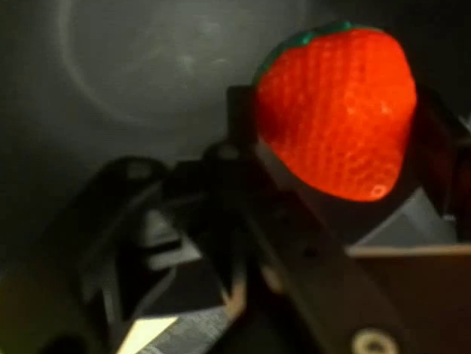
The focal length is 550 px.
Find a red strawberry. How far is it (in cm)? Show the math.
Pixel: (335, 99)
Opposite edges: (315, 187), (350, 28)
Span in the image = sqrt((350 - 315)**2 + (187 - 28)**2) = 163 px
Real span ~ 4.6 cm
Depth = focal length * real span / span in the image = 550 * 4.6 / 163 = 15.5 cm
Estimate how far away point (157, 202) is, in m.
0.11
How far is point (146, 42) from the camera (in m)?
0.20
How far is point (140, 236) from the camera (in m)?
0.11
